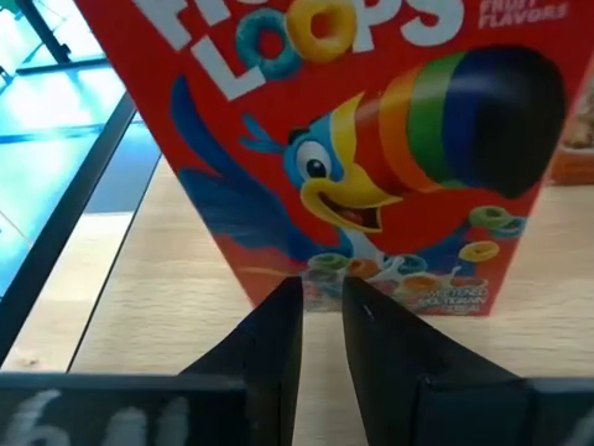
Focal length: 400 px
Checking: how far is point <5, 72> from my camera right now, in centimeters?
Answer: 271.4 centimeters
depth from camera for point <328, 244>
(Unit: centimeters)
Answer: 9.0 centimeters
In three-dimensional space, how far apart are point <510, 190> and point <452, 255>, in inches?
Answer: 0.9 inches
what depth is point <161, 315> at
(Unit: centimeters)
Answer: 13.8 centimeters
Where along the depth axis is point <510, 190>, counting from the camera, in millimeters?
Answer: 71 millimeters
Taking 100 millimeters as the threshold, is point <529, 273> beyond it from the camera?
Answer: yes
